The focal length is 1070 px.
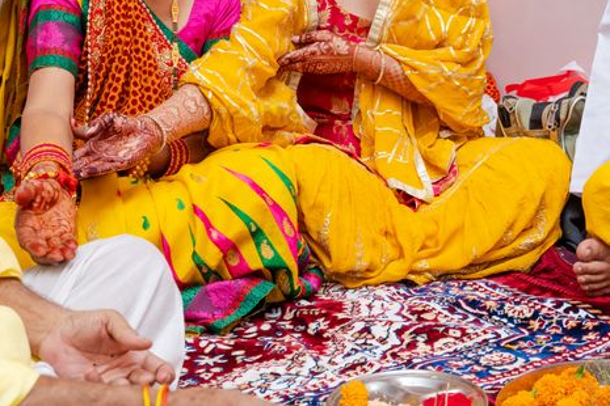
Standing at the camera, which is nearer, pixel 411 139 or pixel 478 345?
pixel 478 345

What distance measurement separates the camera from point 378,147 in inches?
151

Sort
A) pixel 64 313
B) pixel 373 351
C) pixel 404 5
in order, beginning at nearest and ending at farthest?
pixel 64 313 → pixel 373 351 → pixel 404 5

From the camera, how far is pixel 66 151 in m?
2.97

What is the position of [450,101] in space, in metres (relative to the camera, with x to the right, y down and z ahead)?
(0.54, -0.37, 3.91)

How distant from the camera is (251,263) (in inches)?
132

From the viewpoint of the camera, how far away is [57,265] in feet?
8.70

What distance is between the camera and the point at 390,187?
3.81 metres

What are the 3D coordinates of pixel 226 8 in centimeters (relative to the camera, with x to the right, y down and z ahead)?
(-28, -70, 377)

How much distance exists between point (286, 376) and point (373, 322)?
1.54 ft

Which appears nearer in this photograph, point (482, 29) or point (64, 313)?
point (64, 313)

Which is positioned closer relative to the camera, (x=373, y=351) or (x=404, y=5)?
(x=373, y=351)

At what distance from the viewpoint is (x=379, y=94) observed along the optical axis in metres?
3.89

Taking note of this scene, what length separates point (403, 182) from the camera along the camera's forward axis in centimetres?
379

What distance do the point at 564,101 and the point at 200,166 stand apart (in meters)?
1.59

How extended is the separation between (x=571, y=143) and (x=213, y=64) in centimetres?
148

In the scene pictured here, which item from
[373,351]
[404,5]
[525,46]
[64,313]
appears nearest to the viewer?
[64,313]

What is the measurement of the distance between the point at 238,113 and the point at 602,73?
1.34 meters

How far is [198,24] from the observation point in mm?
3709

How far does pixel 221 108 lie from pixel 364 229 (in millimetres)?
632

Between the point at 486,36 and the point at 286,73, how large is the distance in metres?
0.79

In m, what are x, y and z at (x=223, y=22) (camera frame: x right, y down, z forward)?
(-0.29, -0.64, 3.77)

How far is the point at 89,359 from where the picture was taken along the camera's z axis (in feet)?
6.38
